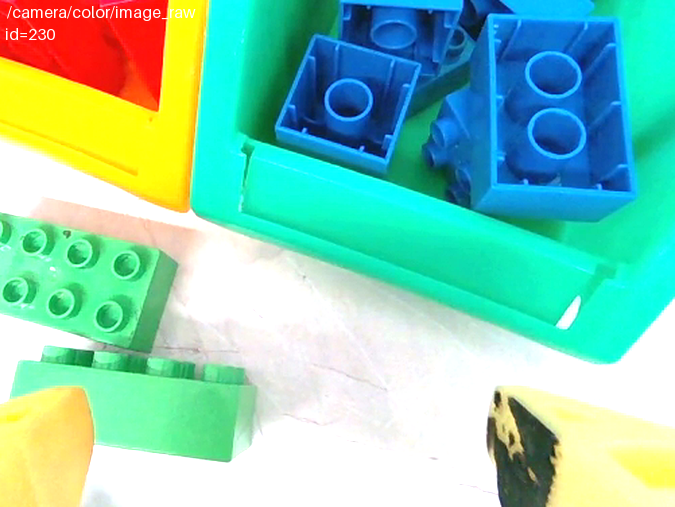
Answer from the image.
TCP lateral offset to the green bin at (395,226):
28mm right
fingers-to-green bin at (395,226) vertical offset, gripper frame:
9mm up
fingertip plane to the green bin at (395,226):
53mm
